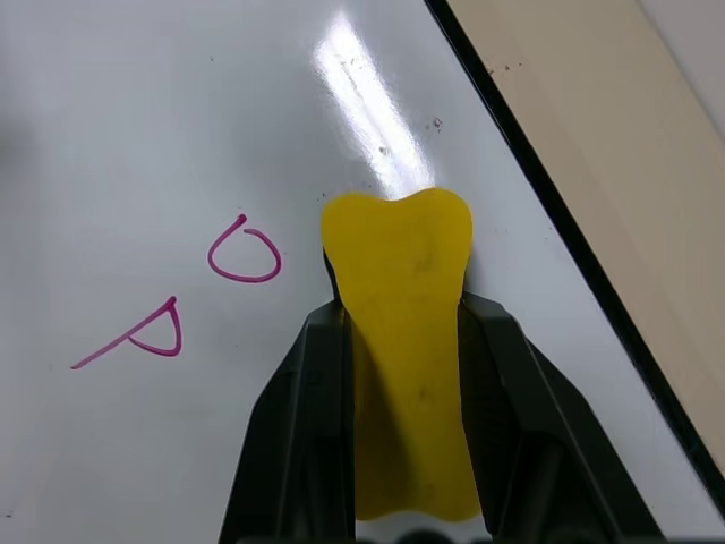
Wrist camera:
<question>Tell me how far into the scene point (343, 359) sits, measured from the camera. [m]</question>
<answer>0.077 m</answer>
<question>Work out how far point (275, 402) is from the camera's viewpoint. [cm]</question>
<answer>6.9 cm</answer>
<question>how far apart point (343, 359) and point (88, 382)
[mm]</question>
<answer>96 mm</answer>
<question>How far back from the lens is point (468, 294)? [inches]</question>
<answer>3.7 in</answer>
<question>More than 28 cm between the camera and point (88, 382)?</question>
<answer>No</answer>
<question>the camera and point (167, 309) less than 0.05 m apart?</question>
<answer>No</answer>
